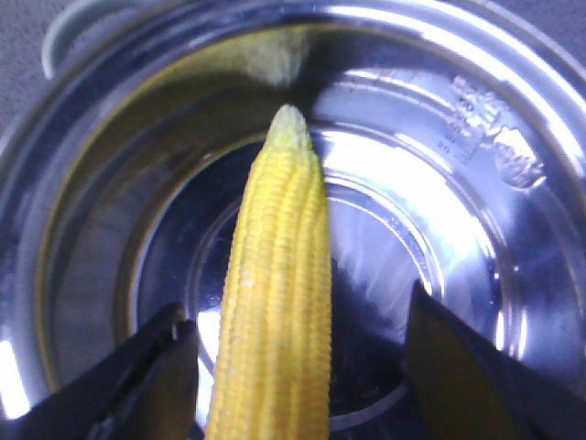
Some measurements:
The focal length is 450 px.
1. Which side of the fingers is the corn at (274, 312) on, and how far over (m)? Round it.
Left 0.01 meters.
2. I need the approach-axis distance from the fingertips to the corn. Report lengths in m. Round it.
About 0.04 meters.
